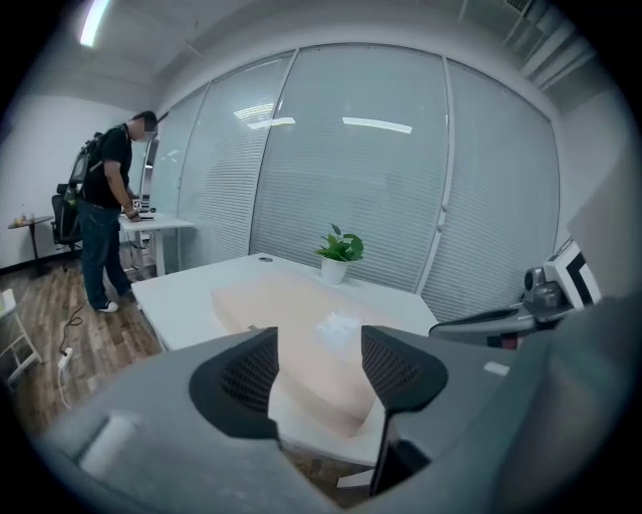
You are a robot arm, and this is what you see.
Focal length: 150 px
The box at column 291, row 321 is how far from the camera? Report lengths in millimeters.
226 mm.
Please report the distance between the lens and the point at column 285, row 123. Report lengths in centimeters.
76.6 cm.
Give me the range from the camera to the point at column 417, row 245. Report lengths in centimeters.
70.0 cm.
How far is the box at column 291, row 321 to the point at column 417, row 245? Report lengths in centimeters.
74.0 cm.
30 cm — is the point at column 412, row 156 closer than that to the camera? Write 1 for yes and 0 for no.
0
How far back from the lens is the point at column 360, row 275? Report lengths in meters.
0.808 m.
